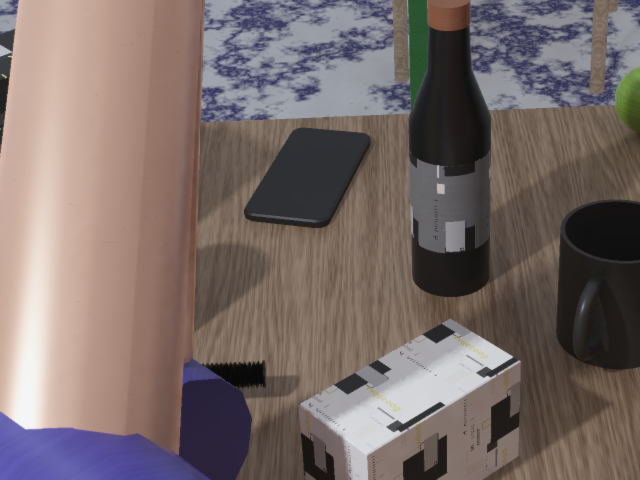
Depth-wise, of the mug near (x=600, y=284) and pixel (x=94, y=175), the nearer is pixel (x=94, y=175).
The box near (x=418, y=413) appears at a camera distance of 85.6cm.
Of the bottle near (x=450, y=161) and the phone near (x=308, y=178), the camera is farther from the phone.
